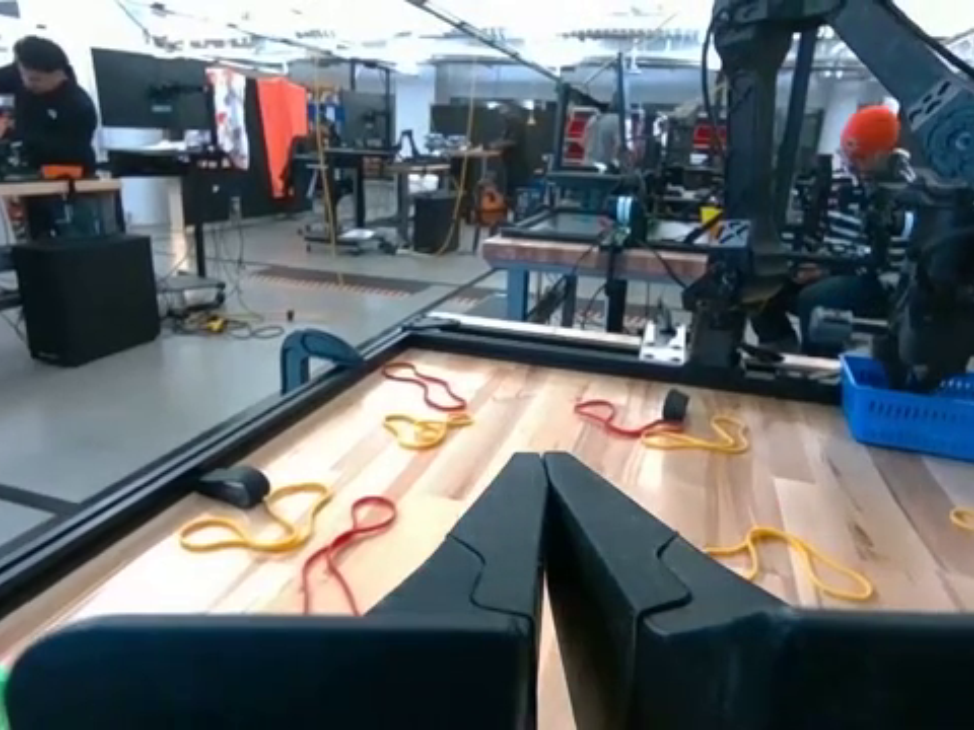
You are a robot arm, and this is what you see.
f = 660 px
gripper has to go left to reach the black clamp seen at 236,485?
Yes.
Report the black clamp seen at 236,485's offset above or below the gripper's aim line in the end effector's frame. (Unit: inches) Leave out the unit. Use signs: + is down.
6.8
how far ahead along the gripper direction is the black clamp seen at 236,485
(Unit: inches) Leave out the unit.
11.8
